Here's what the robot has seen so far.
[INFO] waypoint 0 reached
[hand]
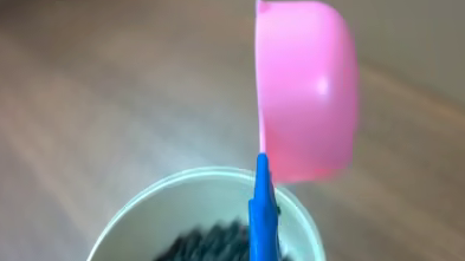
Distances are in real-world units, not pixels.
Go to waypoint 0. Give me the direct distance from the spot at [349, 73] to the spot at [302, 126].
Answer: 0.025 m
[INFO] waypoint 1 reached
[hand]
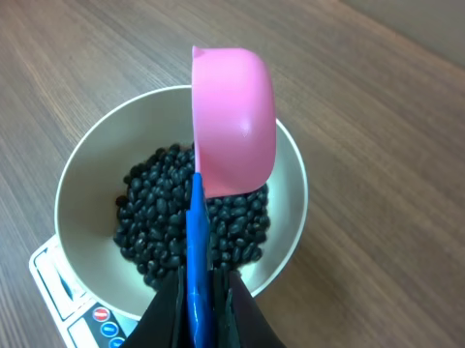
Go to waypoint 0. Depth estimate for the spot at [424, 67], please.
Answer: 0.419 m
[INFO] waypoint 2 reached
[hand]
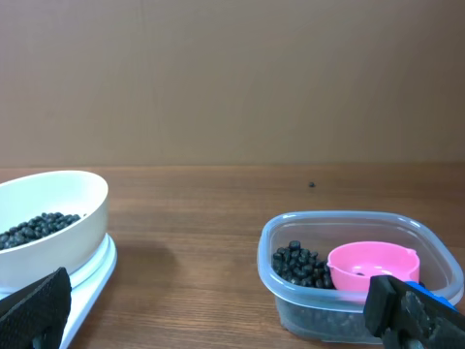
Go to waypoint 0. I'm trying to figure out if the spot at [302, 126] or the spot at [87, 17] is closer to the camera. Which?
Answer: The spot at [302, 126]
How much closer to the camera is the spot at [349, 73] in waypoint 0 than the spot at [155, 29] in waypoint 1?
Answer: 0.293 m
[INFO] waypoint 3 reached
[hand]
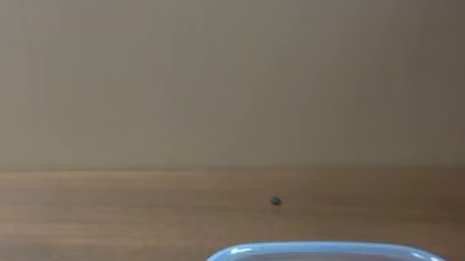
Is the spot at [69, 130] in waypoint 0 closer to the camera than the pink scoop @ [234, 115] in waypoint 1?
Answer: No
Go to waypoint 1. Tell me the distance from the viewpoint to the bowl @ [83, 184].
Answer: 0.227 m
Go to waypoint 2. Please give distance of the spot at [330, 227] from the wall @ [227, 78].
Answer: 0.350 m
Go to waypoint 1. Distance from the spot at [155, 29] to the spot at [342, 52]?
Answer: 0.244 m
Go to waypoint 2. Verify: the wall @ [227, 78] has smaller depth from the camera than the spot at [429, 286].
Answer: No
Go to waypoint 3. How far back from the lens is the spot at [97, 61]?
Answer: 0.582 m
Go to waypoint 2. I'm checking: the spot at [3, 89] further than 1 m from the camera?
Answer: No
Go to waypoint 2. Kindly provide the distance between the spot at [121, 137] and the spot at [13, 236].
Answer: 0.327 m
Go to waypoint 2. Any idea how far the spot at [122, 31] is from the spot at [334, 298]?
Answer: 0.542 m
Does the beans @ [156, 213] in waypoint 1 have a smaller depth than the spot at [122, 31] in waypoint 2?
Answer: Yes
